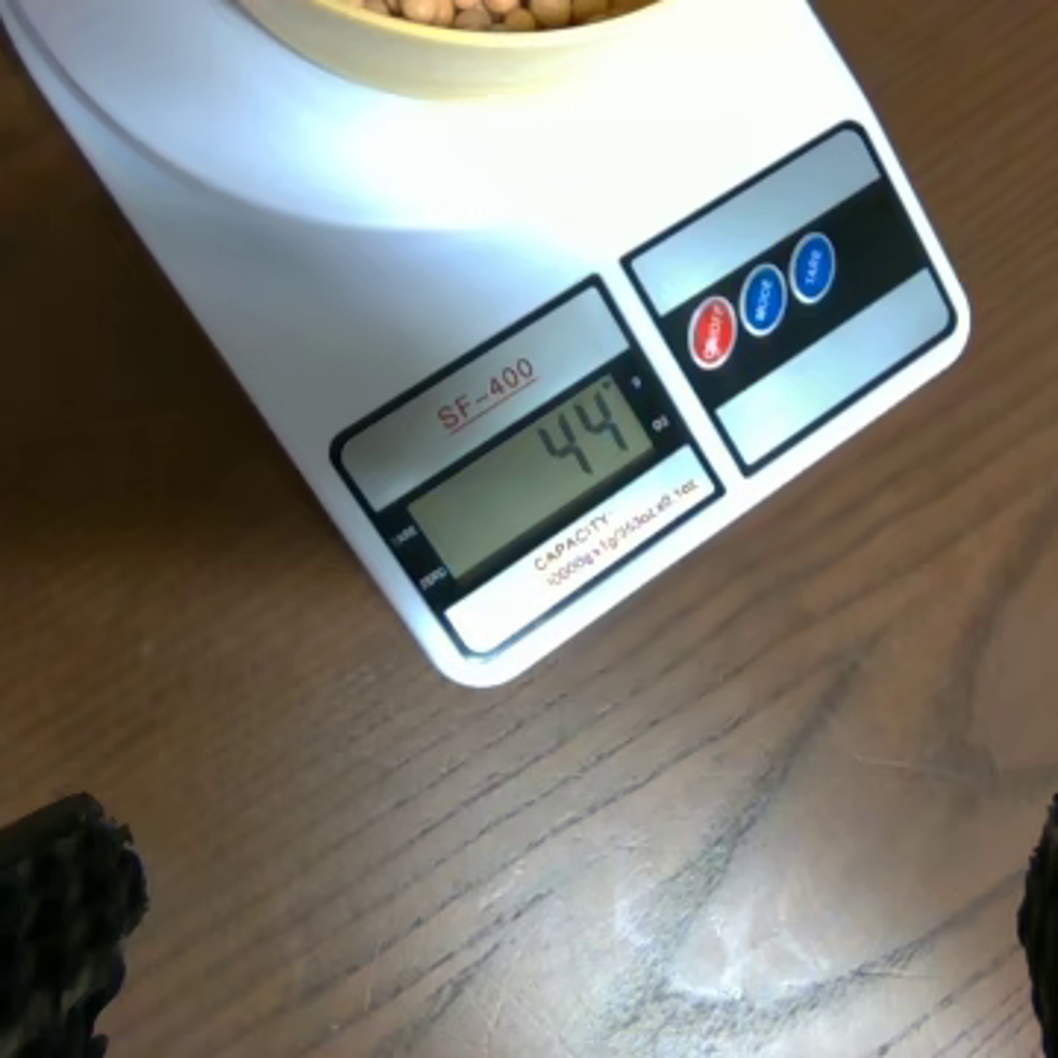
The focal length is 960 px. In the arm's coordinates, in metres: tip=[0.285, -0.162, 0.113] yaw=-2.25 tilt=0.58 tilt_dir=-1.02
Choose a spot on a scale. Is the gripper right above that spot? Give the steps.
Scale: at (571, 298)
Spot straight below the gripper: (470, 729)
Error right in the picture ≈ 0.016 m
Error up in the picture ≈ 0.090 m
Picture right, in the arm's axes = (cos(yaw), sin(yaw)) = (cos(-2.25), sin(-2.25)) = (-0.628, -0.778)
Picture up, in the arm's axes = (-sin(yaw), cos(yaw)) = (0.778, -0.628)
Move = error right × picture right + error up × picture up = 0.016 × (-0.628, -0.778) + 0.090 × (0.778, -0.628) = (0.060, -0.069) m
Goal = tip + move = (0.285, -0.162) + (0.060, -0.069) = (0.345, -0.231) m
Distance to move = √(0.060² + (-0.069)²) = 0.091 m
Lined up (within 0.02 m)? 0.091 ≥ 0.02, so no
